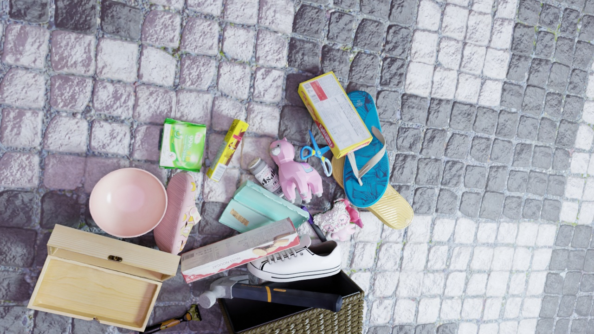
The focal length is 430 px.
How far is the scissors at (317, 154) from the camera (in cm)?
104.7
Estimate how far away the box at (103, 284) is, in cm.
91.7
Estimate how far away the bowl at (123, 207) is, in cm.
91.6
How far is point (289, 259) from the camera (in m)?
1.007
